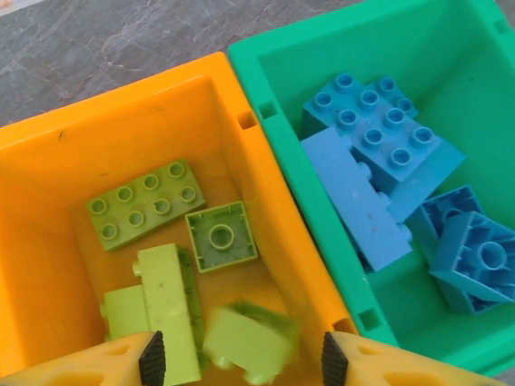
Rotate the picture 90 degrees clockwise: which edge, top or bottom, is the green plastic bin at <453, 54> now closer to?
Bottom.

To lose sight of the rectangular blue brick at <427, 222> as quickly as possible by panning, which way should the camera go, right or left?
Left.

